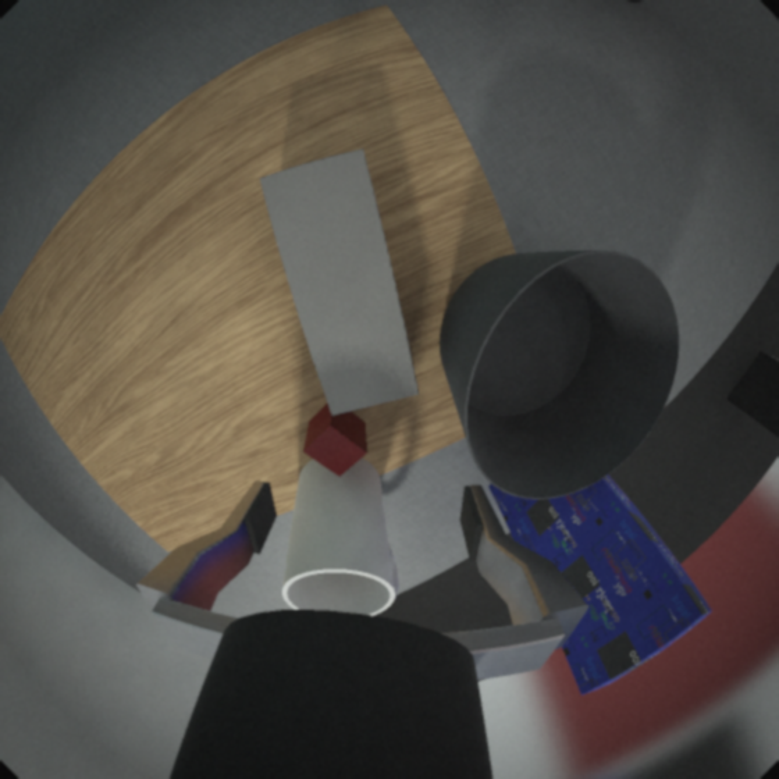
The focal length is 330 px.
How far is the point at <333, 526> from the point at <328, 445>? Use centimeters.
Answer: 5.3
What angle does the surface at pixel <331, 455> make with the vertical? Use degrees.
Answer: 90
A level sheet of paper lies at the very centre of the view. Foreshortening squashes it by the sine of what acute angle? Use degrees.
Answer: 63
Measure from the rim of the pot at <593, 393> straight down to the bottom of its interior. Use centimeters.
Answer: 8.8
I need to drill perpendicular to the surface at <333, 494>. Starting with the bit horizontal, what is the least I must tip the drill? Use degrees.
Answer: 0
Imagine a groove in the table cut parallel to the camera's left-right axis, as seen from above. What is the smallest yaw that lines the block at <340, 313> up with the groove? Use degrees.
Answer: 77
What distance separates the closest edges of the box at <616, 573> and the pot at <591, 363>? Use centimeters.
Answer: 1.2
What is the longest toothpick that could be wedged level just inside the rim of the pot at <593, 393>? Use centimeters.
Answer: 14.9
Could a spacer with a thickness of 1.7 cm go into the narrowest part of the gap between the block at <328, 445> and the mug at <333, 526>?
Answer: no
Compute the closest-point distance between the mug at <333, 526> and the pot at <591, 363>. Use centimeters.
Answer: 8.4
